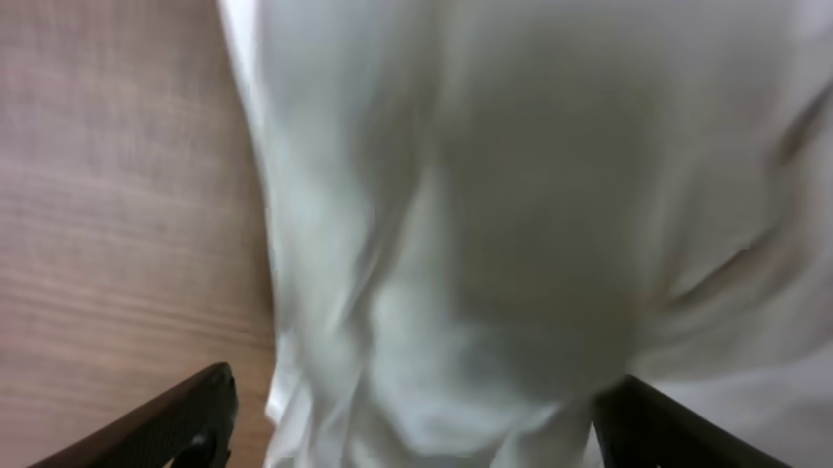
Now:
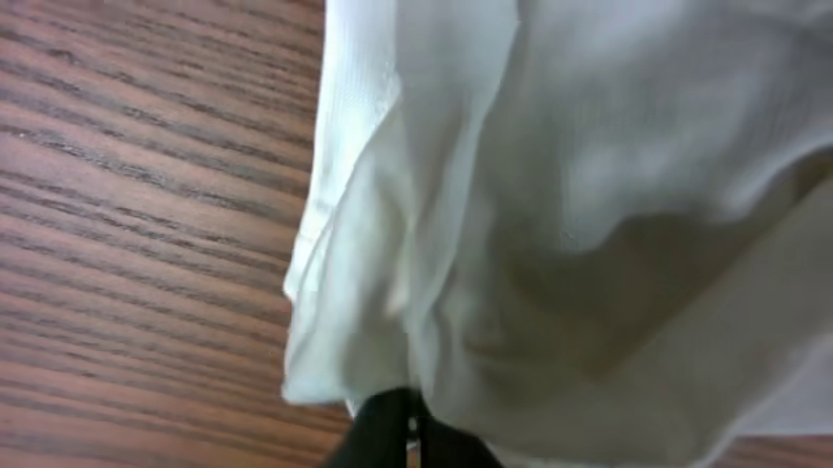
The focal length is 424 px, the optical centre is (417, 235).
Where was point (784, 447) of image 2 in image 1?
out of view
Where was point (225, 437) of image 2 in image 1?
out of view
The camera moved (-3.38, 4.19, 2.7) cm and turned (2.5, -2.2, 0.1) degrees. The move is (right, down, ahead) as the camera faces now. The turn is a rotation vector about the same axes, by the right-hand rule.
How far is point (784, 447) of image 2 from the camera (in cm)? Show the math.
In image 1: out of view, so can't triangulate
Estimated depth ≈ 14.8 cm
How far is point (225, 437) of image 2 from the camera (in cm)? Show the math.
In image 1: out of view, so can't triangulate
Estimated depth ≈ 12.7 cm
